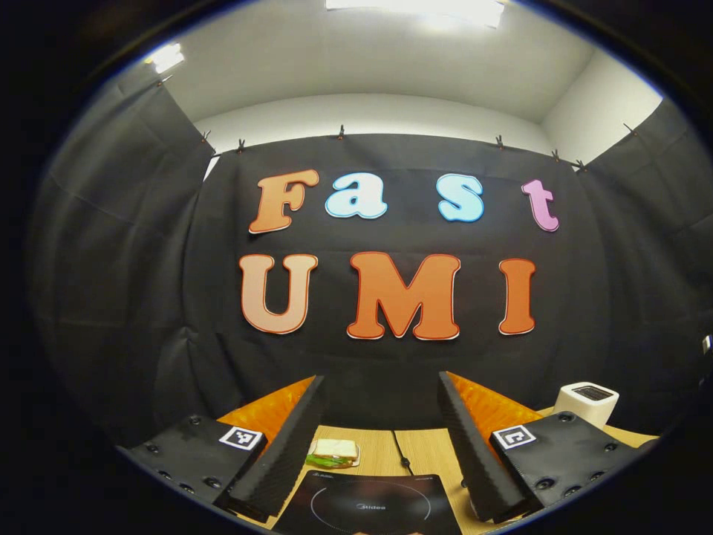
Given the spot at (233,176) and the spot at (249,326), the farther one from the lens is the spot at (233,176).
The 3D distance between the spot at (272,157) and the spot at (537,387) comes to 151 cm.
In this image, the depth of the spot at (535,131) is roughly 158 cm.
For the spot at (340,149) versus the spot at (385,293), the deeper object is the spot at (340,149).
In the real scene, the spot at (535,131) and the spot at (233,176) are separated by 280 cm, point to point.
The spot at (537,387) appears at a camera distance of 52 cm.
